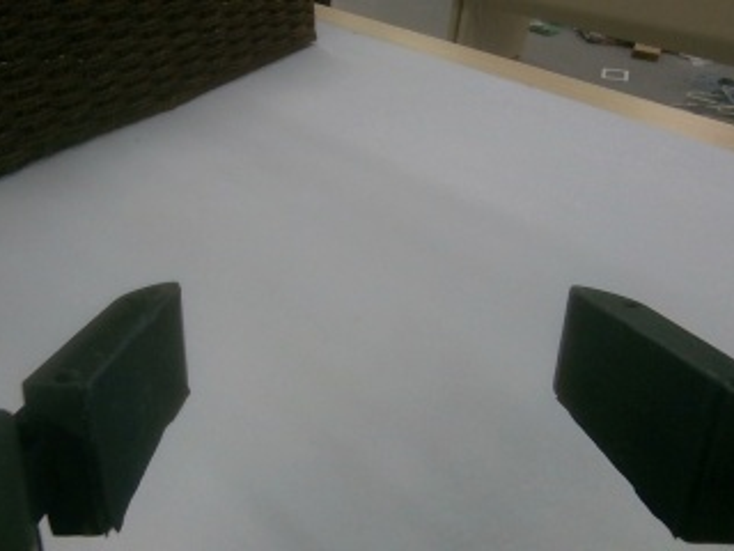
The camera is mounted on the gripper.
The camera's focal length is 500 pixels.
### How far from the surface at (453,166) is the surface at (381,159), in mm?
49 mm

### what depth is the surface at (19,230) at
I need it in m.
0.277 m

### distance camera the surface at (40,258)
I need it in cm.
26.2 cm

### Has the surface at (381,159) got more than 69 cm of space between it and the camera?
no

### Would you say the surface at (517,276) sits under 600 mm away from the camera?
yes

